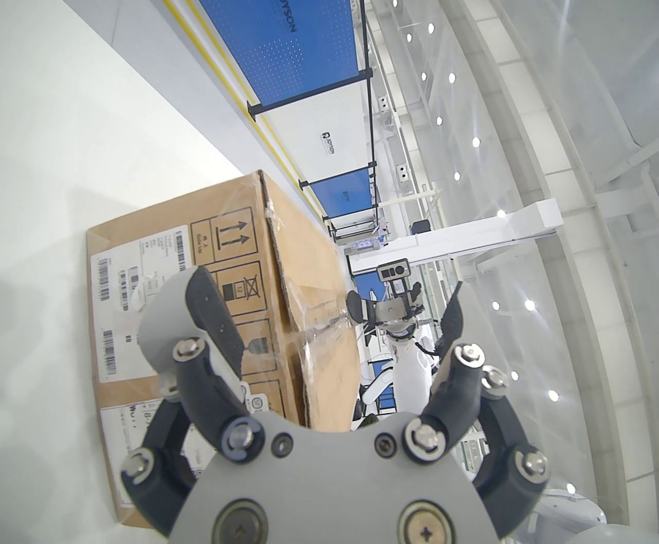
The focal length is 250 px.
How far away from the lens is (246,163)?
2.055 meters

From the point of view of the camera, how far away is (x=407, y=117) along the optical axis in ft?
20.620

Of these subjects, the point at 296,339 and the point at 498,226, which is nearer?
the point at 296,339

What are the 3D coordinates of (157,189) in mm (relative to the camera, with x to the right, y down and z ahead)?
(-208, -98, 282)

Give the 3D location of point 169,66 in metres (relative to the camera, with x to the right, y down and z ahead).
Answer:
(-0.893, -1.120, 1.247)

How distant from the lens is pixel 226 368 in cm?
8.1

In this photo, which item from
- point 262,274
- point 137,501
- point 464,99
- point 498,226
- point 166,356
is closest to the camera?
point 137,501

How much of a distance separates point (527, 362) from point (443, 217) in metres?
3.886

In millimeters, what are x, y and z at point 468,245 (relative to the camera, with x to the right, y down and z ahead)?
(2750, -547, 4961)

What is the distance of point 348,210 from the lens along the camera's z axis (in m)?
4.299

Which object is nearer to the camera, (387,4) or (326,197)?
(326,197)

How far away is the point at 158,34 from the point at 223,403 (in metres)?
1.923

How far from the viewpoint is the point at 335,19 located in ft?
5.193

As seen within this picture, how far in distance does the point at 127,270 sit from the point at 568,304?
622.7 centimetres

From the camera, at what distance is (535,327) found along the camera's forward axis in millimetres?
5004

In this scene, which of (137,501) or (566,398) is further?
(566,398)

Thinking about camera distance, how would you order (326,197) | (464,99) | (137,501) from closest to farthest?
(137,501) < (326,197) < (464,99)

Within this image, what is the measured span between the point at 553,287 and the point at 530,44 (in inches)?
185.53

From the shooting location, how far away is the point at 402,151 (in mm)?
6168

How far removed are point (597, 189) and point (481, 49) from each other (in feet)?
12.279

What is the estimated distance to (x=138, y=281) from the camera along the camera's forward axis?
7.10 inches

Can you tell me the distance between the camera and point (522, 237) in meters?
4.320
